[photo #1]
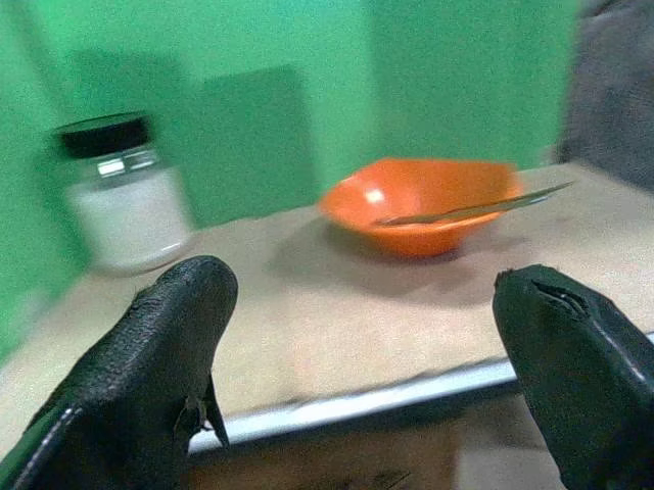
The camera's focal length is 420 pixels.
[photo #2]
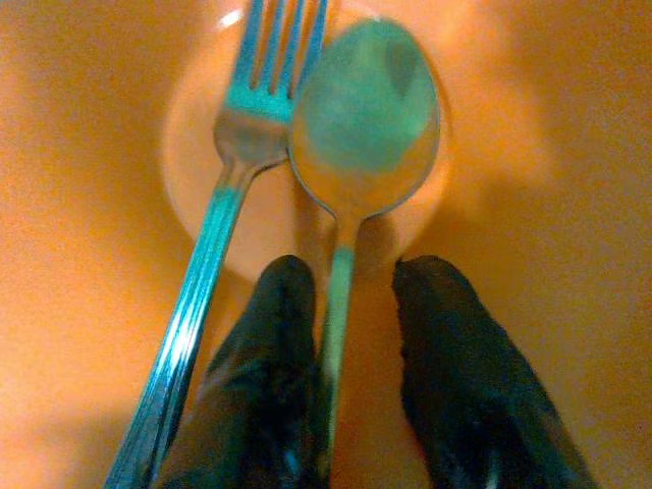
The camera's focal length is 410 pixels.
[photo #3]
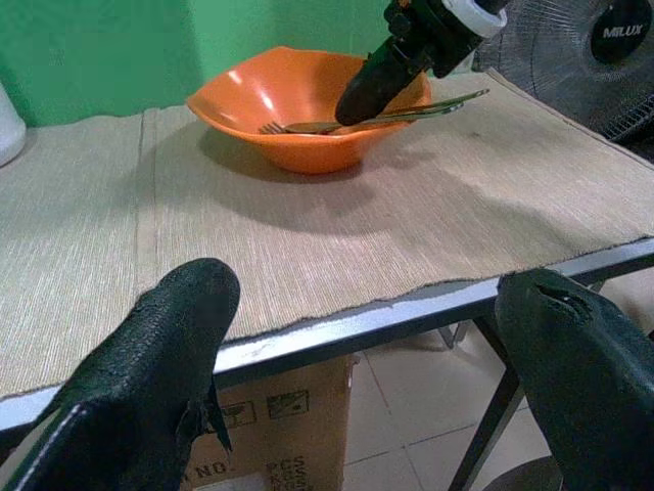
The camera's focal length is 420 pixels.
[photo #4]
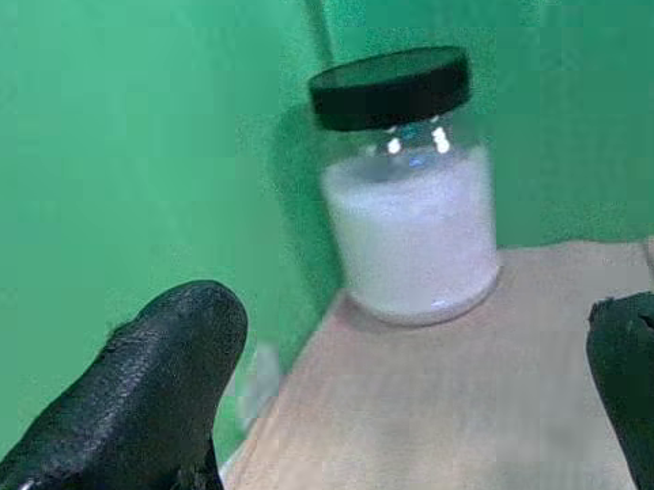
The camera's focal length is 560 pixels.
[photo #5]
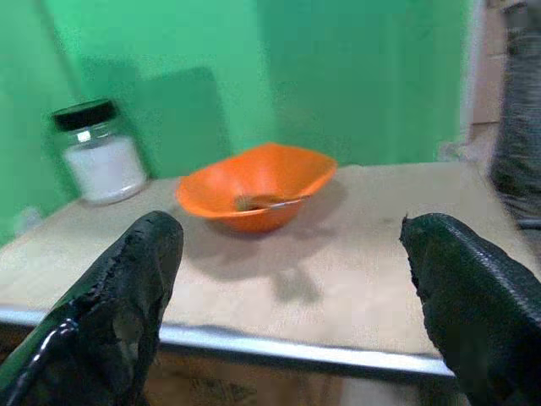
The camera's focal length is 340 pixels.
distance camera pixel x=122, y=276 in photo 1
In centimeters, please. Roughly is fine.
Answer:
43
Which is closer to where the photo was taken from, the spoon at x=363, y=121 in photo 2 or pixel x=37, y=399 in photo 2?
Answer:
pixel x=37, y=399 in photo 2
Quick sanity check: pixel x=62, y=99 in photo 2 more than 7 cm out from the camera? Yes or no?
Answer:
yes
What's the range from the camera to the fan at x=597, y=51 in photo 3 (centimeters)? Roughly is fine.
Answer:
65
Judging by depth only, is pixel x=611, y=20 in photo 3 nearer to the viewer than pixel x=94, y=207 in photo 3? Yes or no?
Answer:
no
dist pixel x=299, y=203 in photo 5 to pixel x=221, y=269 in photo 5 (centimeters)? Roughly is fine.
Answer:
10
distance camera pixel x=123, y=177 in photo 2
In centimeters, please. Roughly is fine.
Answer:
12
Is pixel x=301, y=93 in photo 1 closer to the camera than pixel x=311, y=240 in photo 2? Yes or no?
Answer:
no
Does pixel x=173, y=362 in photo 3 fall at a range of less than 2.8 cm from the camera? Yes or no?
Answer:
no
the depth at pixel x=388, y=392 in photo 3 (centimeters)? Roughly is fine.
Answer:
84
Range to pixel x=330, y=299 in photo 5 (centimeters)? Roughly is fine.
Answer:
29
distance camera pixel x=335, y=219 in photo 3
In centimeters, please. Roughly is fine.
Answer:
29
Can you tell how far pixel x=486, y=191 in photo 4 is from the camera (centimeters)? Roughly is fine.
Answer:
34
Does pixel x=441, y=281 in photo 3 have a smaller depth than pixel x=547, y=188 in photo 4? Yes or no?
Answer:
yes
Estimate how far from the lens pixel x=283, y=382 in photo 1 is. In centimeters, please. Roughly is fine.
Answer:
28
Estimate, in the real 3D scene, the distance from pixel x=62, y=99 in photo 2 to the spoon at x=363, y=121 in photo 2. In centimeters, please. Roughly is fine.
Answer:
8
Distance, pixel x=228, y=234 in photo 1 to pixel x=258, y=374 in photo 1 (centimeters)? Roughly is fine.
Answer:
24
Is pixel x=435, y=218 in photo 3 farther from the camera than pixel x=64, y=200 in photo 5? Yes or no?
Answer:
no
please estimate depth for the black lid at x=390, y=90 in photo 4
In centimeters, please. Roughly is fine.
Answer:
28
